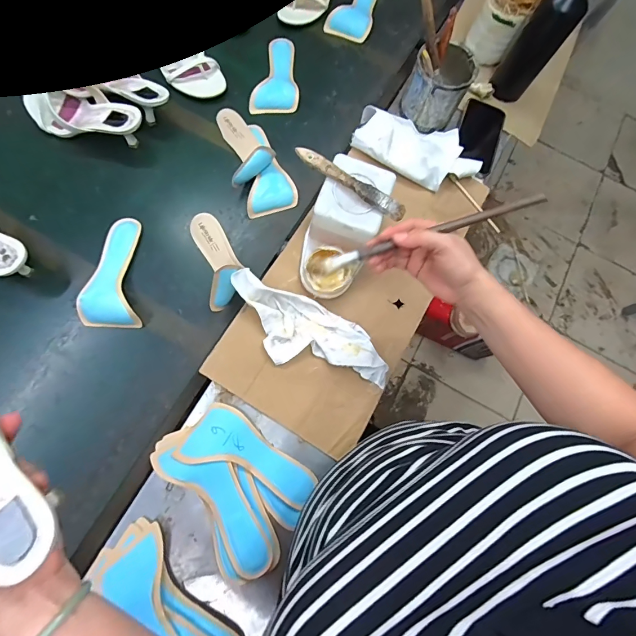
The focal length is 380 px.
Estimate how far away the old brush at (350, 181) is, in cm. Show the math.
Opposite edges: (296, 147), (403, 216)
True size parallel to the image plane ≈ 18.0 cm
Apparent size = √((403 − 296)² + (216 − 147)²) = 127 px
Depth = focal length × true size / apparent size = 380 × 18.0 / 127 = 53.9 cm
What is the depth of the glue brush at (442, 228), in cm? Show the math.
Opposite edges: (307, 272), (542, 194)
True size parallel to the image plane ≈ 27.9 cm
Apparent size = √((542 − 307)² + (272 − 194)²) = 248 px
Depth = focal length × true size / apparent size = 380 × 27.9 / 248 = 42.8 cm
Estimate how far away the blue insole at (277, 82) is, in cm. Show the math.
Opposite edges: (274, 39), (274, 114)
True size parallel to the image plane ≈ 14.9 cm
Apparent size = 114 − 39 = 75 px
Depth = focal length × true size / apparent size = 380 × 14.9 / 75 = 75.5 cm
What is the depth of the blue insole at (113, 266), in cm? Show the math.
Opposite edges: (119, 219), (120, 328)
True size parallel to the image plane ≈ 17.3 cm
Apparent size = √((120 − 119)² + (328 − 219)²) = 109 px
Depth = focal length × true size / apparent size = 380 × 17.3 / 109 = 60.3 cm
